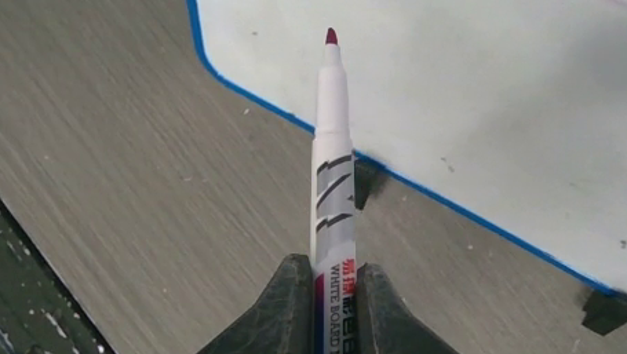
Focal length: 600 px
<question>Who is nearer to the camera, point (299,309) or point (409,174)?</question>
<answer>point (299,309)</answer>
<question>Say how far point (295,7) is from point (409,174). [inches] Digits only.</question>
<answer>4.0</answer>
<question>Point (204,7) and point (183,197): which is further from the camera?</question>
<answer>point (183,197)</answer>
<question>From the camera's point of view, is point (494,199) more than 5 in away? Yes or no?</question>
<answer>yes</answer>
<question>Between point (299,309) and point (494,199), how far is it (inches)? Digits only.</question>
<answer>7.5</answer>
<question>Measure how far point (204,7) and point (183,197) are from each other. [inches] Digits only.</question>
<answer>4.9</answer>
